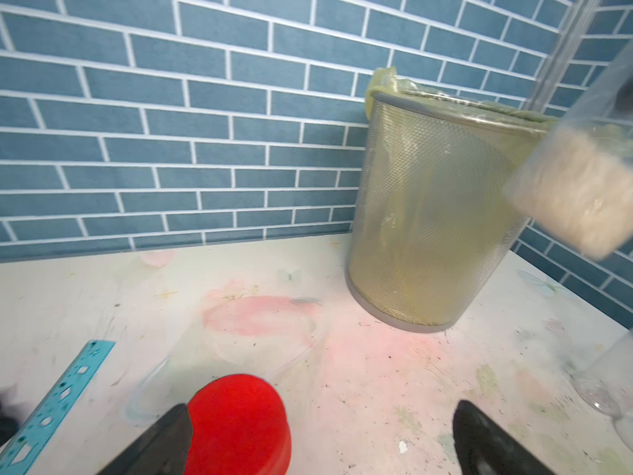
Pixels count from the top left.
estimated 3D distance, the red cap seen at x=238, y=423 to the surface at x=318, y=446:
0.152 m
the surface at x=296, y=373 distance from the surface at x=41, y=58:
0.478 m
the red cap seen at x=238, y=423 z-depth:
0.151 m
the surface at x=111, y=315 depth value:
0.353 m
depth reading for the surface at x=296, y=373:
0.318 m
distance camera to the surface at x=318, y=446:
0.258 m
depth of the surface at x=380, y=269:
0.373 m
sensor-to-surface at x=622, y=360 distance:
0.314 m
